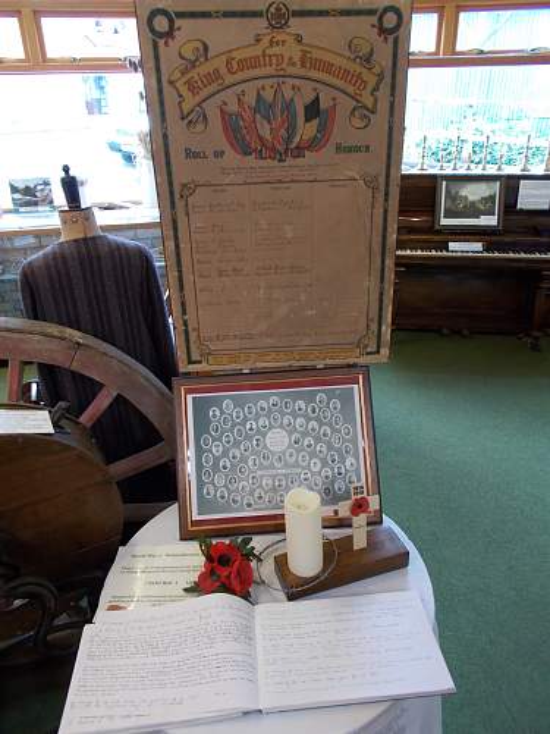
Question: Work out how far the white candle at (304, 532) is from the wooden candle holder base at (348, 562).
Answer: 10 cm

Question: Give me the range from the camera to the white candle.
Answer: 107 cm

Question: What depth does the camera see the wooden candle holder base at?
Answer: 112 cm

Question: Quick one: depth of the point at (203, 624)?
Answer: 103 cm

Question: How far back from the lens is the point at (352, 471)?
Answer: 120 cm

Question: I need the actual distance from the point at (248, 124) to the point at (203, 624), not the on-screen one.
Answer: 74 cm

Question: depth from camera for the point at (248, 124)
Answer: 109 cm

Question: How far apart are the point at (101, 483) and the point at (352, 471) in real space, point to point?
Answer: 44 cm

